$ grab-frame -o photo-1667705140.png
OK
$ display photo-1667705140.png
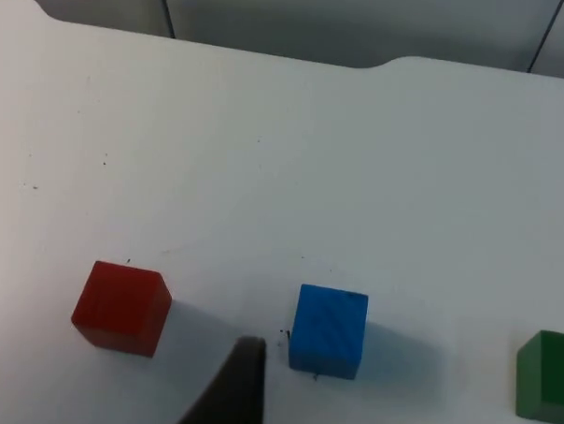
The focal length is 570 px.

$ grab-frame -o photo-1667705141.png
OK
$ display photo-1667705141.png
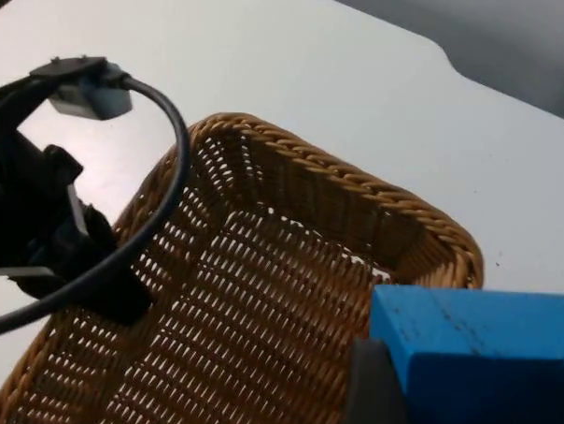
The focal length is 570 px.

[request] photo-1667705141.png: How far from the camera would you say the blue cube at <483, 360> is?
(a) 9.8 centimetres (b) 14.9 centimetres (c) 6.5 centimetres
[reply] a
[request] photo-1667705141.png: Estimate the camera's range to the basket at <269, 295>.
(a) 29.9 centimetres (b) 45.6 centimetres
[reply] b
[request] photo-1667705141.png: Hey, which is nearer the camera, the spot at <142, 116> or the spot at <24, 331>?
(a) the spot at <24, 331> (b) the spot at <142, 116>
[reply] a
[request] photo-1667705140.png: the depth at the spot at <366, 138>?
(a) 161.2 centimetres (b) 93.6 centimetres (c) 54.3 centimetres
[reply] c
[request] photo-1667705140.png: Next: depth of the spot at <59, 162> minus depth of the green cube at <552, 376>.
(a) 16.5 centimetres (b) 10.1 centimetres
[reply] a
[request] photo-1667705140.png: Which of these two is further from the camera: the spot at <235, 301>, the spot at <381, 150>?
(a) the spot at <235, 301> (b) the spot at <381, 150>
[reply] b
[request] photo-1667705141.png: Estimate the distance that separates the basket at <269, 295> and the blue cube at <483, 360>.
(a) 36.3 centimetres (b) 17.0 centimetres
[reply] a
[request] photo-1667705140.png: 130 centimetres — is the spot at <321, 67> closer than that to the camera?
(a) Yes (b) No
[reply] a
